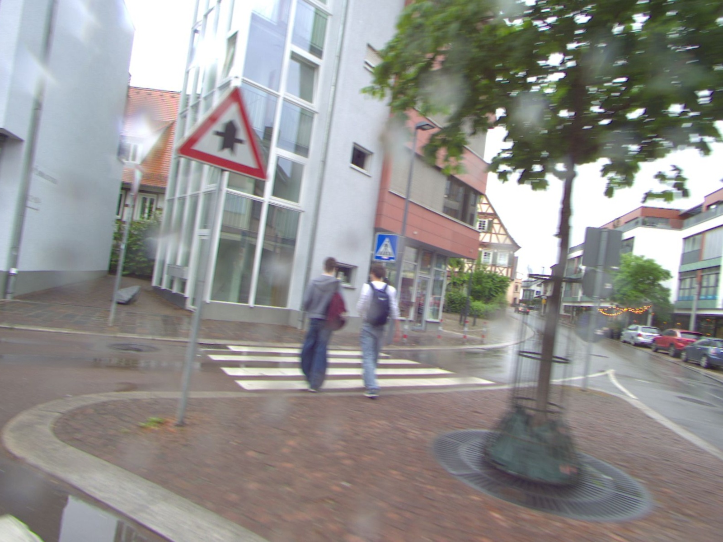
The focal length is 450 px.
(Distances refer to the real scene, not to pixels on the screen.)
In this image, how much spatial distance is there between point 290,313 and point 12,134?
7.59 metres

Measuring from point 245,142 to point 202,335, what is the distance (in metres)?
6.55

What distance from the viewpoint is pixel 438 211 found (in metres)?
17.4

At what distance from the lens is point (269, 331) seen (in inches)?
458

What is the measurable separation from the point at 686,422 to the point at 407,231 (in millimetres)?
10112

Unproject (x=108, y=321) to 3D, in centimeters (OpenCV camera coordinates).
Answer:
(-499, 96, 904)

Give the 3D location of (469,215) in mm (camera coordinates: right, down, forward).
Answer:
(4755, -2349, 19487)

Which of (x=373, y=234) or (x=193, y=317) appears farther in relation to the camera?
(x=373, y=234)

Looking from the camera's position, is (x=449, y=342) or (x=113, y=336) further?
(x=449, y=342)

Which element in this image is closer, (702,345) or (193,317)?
(193,317)

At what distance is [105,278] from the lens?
59.1 feet

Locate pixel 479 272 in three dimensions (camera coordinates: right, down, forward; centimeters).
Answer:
(1044, 9, 3897)

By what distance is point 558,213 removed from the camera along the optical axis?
13.4 feet

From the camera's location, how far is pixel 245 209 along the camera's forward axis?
46.1 feet

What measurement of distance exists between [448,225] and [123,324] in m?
12.1

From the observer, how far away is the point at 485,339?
17.5 meters

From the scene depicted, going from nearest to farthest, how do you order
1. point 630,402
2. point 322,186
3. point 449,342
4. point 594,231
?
1. point 630,402
2. point 594,231
3. point 322,186
4. point 449,342

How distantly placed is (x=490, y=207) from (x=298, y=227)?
32.3m

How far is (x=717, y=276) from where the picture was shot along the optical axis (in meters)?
30.7

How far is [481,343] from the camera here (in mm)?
17244

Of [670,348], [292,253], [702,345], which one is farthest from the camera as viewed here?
[670,348]

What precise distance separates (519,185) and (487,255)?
143 ft

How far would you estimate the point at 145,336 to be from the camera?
868 cm
